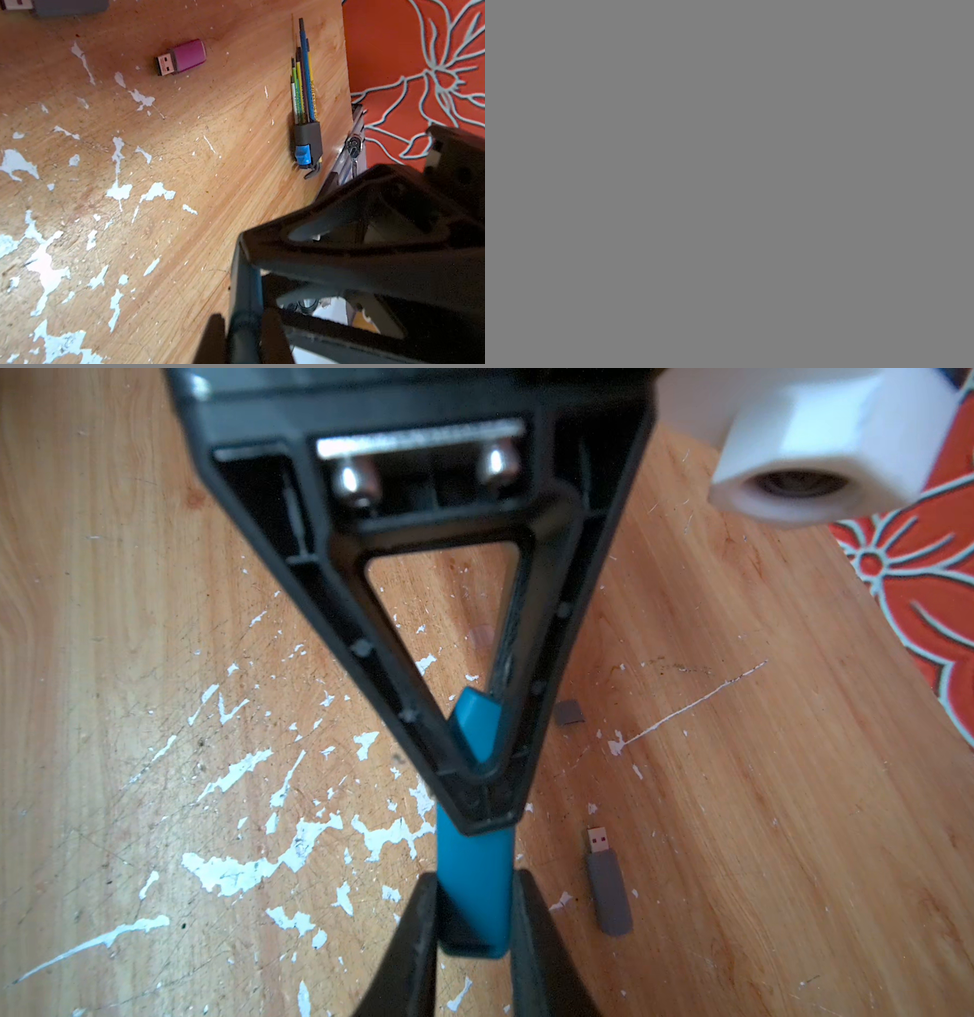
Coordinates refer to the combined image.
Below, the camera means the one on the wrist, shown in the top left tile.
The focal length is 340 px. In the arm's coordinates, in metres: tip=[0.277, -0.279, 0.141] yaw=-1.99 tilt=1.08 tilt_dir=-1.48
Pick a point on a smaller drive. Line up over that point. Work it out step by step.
Smaller drive: at (183, 57)
Spot straight below the gripper: (24, 252)
Gap right in the image ≈ 0.097 m
Gap up in the image ≈ 0.100 m
Image right, in the arm's axes = (cos(yaw), sin(yaw)) = (cos(-1.99), sin(-1.99)) = (-0.407, -0.913)
Image up, in the arm's axes = (-sin(yaw), cos(yaw)) = (0.913, -0.407)
Move = gap right × image right + gap up × image up = 0.097 × (-0.407, -0.913) + 0.100 × (0.913, -0.407) = (0.052, -0.129) m
Goal = tip + move = (0.277, -0.279) + (0.052, -0.129) = (0.329, -0.408) m
Distance to move = √(0.052² + (-0.129)²) = 0.139 m
Lined up already (within 0.02 m)? 0.139 ≥ 0.02, so no
